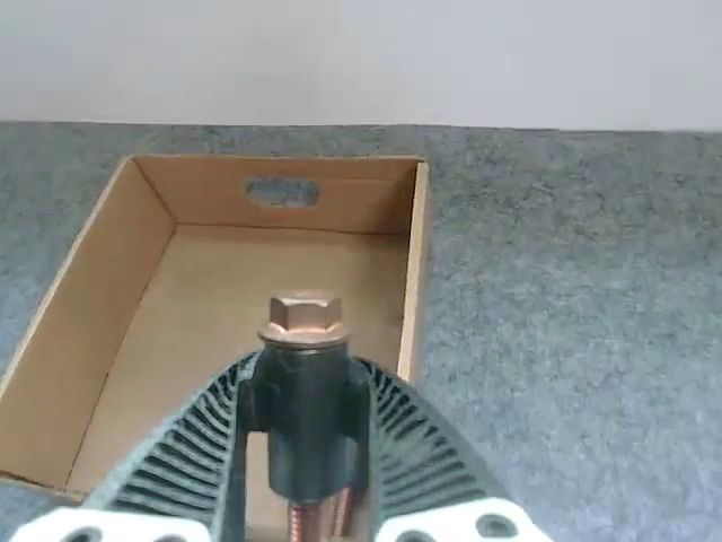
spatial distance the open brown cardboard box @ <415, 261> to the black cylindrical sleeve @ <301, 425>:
0.148 metres
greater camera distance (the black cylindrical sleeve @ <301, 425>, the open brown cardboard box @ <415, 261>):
The open brown cardboard box
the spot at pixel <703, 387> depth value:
0.258 metres
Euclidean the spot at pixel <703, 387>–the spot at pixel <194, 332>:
0.292 metres
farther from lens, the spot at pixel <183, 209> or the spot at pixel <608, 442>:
The spot at pixel <183, 209>
